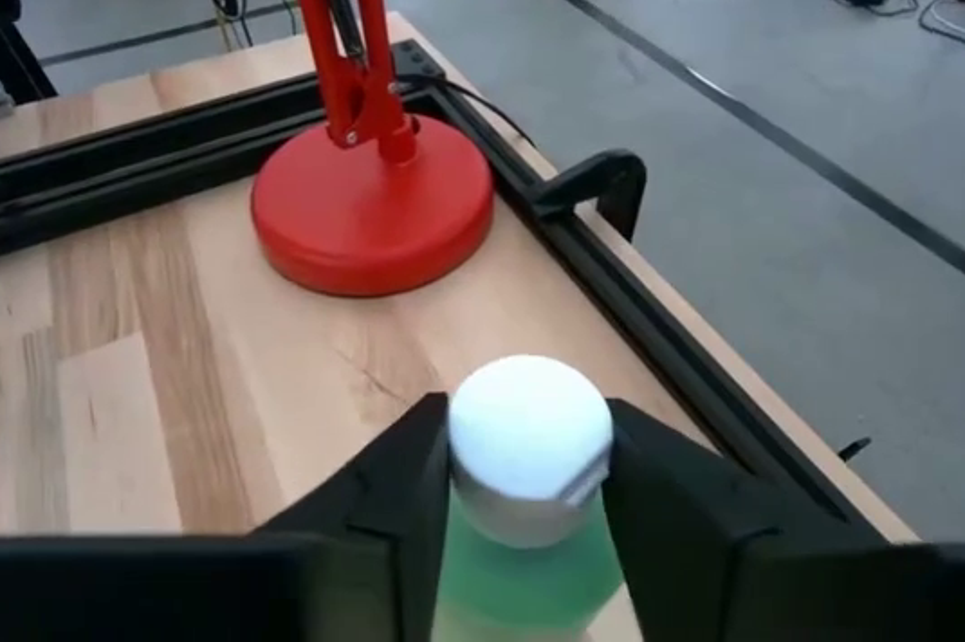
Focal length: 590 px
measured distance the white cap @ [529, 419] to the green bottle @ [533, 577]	32 mm
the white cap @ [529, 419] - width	25 mm
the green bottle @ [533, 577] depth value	104 mm
